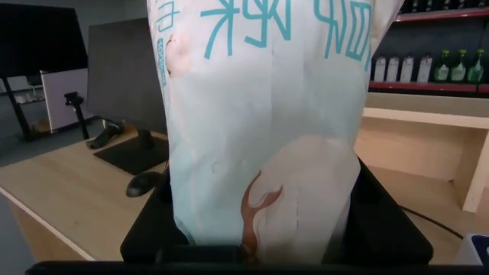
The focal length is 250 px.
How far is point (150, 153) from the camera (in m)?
0.674
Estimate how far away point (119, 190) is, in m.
0.501
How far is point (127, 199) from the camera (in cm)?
47.1
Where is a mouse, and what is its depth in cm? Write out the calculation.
Pixel: (147, 179)
Edge pixels: (139, 174), (148, 192)
Size in pixels = sqrt((148 - 139)^2 + (192 - 174)^2) = 20 px
Real size ≈ 4.2 cm
Depth = focal length * real size / size in pixels = 250 * 4.2 / 20 = 52.5 cm
